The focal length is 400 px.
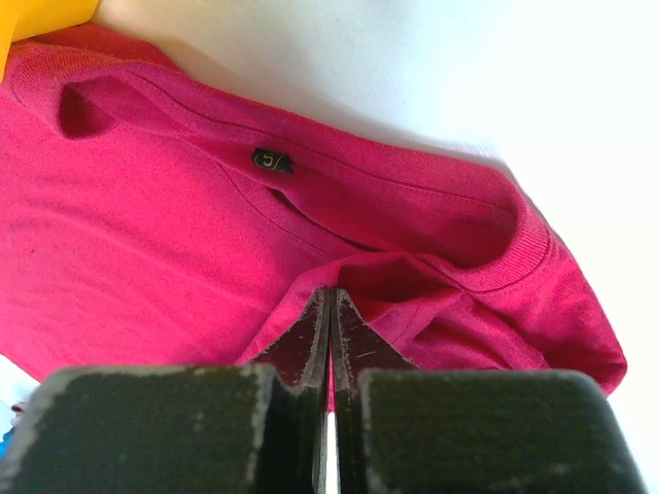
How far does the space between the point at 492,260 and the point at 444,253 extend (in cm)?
2.3

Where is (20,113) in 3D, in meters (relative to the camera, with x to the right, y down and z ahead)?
(-0.175, -0.076, 0.221)

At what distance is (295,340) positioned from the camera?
93 millimetres

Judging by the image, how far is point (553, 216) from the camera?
0.14m

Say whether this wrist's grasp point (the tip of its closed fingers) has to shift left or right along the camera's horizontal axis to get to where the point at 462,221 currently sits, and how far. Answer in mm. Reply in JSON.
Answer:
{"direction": "right", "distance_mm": 50}

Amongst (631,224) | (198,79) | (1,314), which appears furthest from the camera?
(1,314)

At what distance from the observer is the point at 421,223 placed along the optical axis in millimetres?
160

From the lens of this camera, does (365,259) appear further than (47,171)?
No

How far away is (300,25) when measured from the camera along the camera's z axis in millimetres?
138

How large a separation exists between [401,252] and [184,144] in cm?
11.1

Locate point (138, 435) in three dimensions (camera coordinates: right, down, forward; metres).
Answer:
(-0.015, 0.015, 0.031)

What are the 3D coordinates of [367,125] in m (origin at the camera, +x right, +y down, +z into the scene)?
(0.012, -0.046, 0.149)

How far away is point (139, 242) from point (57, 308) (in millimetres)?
183

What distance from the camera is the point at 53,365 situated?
18.46 inches

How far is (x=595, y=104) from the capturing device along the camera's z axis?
0.387 feet

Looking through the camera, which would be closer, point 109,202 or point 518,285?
point 518,285

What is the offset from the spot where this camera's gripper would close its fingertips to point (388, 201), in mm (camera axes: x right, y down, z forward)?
(23, -36, 9)

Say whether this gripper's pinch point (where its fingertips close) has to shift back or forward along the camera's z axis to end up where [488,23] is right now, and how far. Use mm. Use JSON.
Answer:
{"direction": "back", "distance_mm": 32}

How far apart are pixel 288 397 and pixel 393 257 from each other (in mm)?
130

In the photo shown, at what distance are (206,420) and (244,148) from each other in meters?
0.14

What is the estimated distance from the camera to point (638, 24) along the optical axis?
10.5cm

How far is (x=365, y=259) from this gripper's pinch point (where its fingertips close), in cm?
3.1

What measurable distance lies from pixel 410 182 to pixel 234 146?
73mm

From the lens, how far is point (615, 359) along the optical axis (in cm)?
15.8

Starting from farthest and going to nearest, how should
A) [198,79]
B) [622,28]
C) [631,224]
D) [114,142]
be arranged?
[114,142], [198,79], [631,224], [622,28]

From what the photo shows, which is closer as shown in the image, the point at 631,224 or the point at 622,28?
the point at 622,28

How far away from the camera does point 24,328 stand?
17.07 inches
